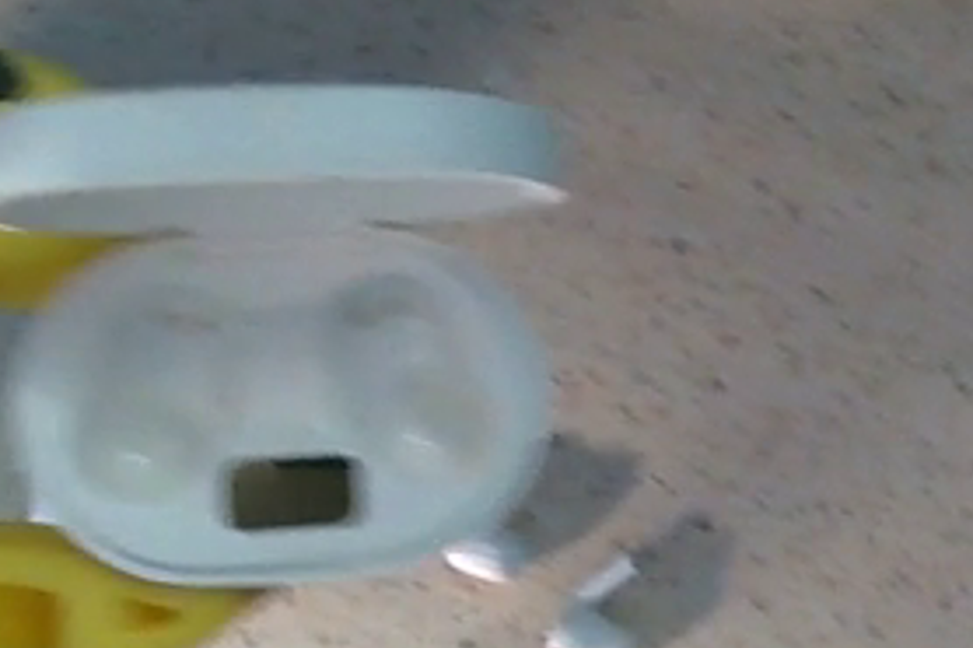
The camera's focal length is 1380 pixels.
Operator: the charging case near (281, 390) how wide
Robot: 0.057 metres.
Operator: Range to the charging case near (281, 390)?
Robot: 0.154 metres.
